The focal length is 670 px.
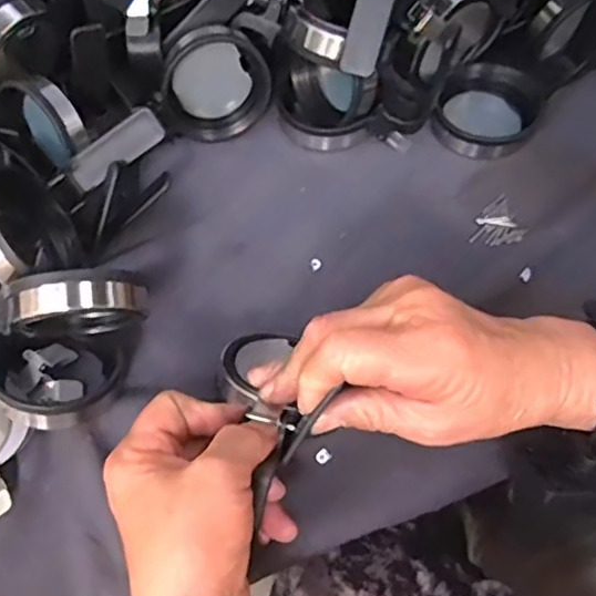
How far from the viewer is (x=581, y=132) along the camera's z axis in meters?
0.51

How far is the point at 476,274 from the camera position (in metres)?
0.44

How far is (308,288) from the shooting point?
42.4 centimetres

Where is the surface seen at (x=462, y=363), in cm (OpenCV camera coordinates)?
(6.3, 2.7, 27.5)

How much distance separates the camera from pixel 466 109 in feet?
1.76

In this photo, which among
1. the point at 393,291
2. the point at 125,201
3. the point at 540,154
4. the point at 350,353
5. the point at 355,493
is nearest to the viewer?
the point at 350,353

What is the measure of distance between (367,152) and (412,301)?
0.727 ft

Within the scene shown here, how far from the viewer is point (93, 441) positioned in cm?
33.9

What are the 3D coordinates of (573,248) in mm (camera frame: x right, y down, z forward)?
(172, -28, 463)

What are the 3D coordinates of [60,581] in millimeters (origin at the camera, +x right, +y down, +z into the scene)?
(-116, 138, 302)

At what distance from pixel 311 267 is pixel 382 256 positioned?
0.05 m

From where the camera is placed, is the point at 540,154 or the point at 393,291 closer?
the point at 393,291

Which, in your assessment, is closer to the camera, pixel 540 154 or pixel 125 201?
pixel 125 201

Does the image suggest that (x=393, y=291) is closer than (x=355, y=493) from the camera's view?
Yes

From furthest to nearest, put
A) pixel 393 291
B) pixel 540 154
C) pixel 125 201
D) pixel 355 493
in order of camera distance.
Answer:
pixel 540 154, pixel 125 201, pixel 355 493, pixel 393 291

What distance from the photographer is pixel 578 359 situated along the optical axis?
1.020 ft

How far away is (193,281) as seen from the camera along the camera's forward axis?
0.41m

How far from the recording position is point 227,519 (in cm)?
25.3

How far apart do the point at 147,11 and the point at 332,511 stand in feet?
1.03

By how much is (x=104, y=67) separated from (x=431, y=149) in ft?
0.75

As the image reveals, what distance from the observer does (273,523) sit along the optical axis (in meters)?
0.30

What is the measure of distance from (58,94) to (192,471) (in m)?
0.25

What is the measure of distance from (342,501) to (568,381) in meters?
0.13
